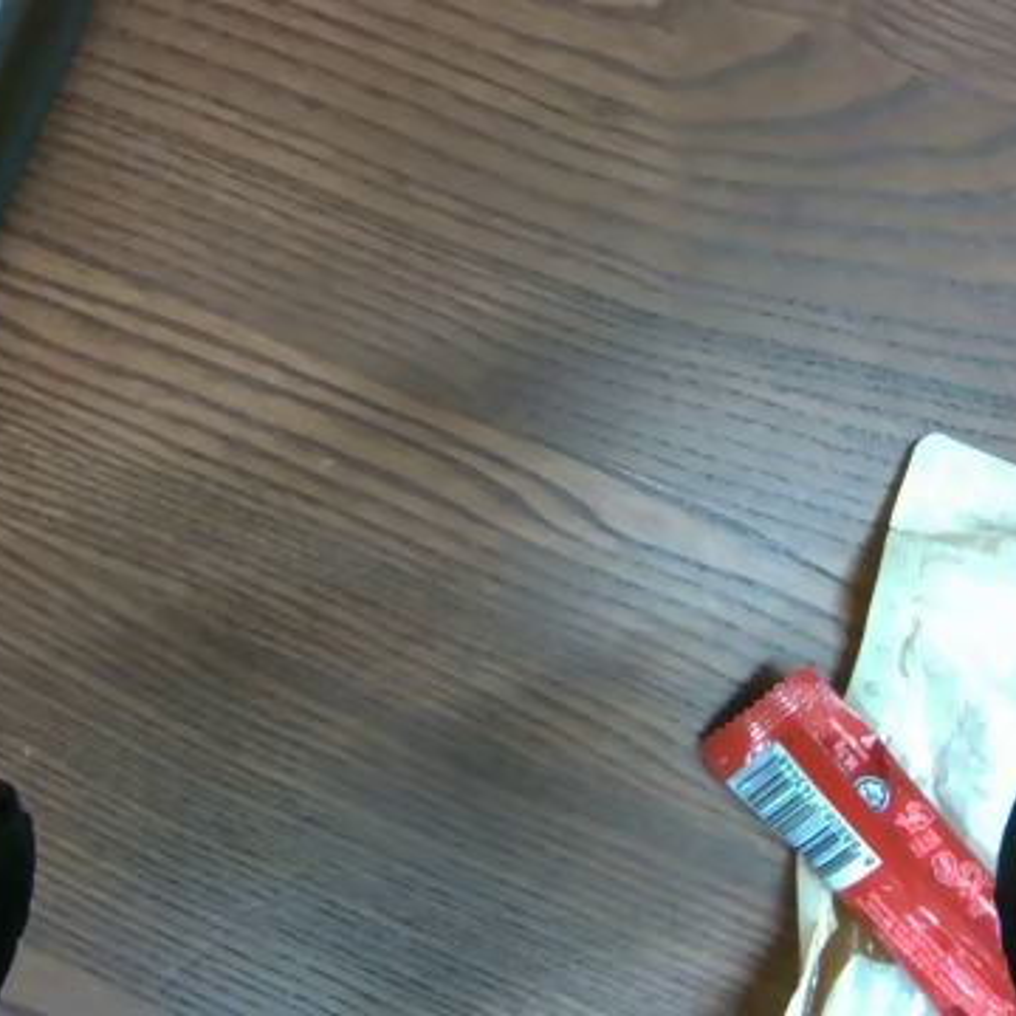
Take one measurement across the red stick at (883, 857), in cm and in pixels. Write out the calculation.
Physical span: about 2.9 cm
Edge pixels: (839, 898), (936, 808)
Span in the image = sqrt((936 - 839)^2 + (898 - 808)^2) = 132 px
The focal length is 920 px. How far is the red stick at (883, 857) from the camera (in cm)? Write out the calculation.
Distance = focal length * physical span / span in the image = 920 * 2.9 / 132 = 20.2 cm
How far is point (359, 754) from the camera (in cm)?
22.1
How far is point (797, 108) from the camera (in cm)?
22.8
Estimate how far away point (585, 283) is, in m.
0.226
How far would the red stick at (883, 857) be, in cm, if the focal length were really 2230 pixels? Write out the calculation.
Distance = focal length * physical span / span in the image = 2230 * 2.9 / 132 = 49.0 cm
